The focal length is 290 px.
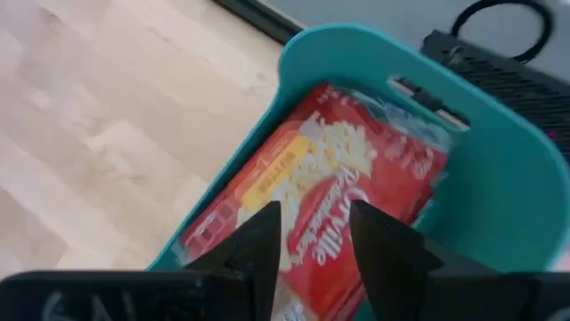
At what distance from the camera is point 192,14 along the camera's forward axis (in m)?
0.305

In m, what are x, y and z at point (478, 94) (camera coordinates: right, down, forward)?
(0.102, -0.036, 0.152)

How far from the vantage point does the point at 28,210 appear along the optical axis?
30.8 cm

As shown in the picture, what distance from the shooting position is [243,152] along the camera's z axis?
0.208m

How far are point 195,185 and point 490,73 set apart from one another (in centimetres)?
28.4

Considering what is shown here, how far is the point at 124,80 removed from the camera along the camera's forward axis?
30.8 cm

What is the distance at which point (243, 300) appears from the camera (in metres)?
0.053

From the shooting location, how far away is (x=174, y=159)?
0.293m

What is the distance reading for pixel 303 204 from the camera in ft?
0.548

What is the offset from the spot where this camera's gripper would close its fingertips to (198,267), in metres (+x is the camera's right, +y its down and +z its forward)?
(-0.029, 0.003, -0.050)

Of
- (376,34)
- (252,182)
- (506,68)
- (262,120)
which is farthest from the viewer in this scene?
(506,68)

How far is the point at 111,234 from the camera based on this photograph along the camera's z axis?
0.294 meters

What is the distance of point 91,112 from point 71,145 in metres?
0.041

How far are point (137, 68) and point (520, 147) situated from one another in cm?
33.8

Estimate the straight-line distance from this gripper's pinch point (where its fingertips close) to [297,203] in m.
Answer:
0.059

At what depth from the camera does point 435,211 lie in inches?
9.68

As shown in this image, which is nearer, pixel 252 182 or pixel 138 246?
pixel 252 182

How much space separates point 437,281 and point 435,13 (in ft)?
0.995

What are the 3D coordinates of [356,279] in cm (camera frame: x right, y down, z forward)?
(3.9, 6.4, 15.7)

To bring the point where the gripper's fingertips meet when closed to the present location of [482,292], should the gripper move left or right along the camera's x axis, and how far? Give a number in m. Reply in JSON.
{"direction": "right", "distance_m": 0.019}

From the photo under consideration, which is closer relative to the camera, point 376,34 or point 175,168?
point 376,34

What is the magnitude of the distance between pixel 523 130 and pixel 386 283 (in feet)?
0.429

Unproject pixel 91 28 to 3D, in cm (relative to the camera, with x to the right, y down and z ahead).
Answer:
(-21.8, -15.0, 31.9)

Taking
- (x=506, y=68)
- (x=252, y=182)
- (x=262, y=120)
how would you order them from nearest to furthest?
(x=252, y=182) → (x=262, y=120) → (x=506, y=68)

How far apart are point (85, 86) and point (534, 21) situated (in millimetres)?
458

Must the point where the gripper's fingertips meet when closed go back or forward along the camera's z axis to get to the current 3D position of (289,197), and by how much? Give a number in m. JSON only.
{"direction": "forward", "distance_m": 0.060}

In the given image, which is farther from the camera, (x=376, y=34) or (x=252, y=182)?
(x=252, y=182)
